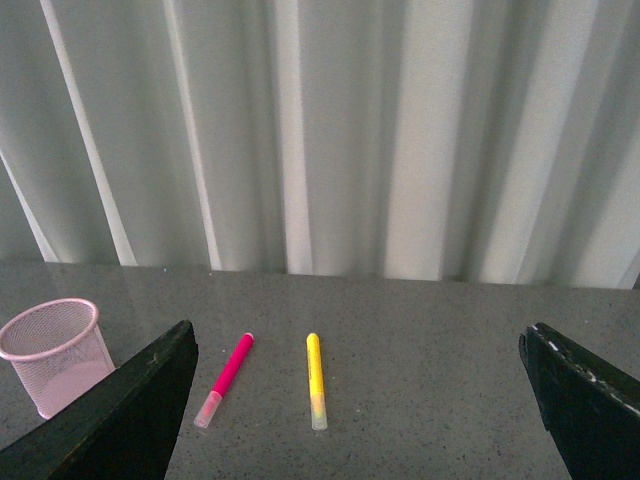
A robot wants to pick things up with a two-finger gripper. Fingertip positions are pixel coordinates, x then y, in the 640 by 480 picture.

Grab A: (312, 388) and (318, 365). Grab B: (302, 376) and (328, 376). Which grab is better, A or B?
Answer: B

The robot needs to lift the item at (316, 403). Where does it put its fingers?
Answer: [[299, 377], [330, 375]]

